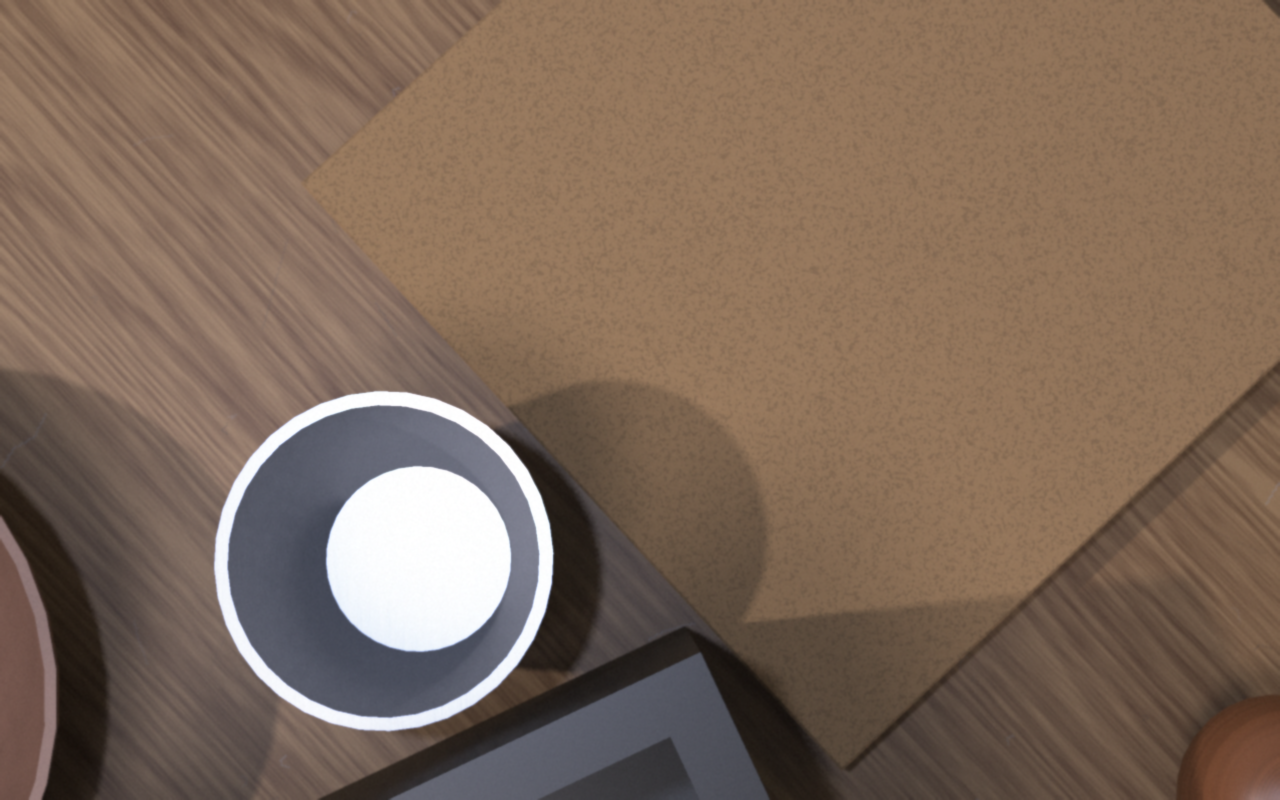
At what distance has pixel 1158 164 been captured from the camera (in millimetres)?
646

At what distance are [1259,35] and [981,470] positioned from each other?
148 millimetres

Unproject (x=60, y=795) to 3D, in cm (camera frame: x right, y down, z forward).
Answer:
(-16.8, 11.5, 65.7)

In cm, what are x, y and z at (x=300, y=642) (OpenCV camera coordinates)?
(-9.0, 6.4, 60.2)

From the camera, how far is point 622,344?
64.2 centimetres

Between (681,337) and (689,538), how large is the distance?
57 mm

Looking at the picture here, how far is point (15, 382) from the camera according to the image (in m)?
0.66

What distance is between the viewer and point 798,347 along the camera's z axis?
0.64m

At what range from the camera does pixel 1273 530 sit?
0.66 metres

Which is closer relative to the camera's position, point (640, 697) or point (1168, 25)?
point (640, 697)

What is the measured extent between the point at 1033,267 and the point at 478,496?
0.17m

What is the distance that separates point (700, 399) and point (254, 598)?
13.9 cm

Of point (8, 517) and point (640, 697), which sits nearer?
point (640, 697)

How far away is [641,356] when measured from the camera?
64.2cm

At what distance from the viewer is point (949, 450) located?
0.64 metres

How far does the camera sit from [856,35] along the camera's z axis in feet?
2.13

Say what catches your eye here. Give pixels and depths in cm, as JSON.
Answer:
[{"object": "cup", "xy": [383, 561], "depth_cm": 65.7}]
